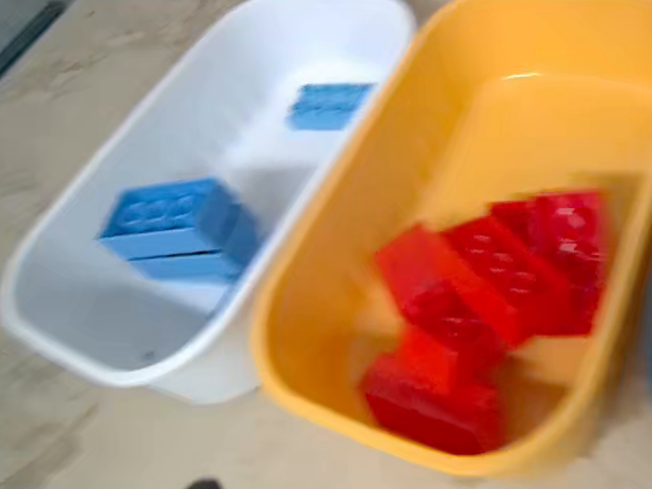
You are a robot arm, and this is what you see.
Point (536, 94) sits 15.2 inches from the camera.
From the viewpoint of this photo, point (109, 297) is 18.4 inches away.
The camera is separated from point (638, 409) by 10.9 inches.
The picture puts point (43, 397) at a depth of 18.6 inches.
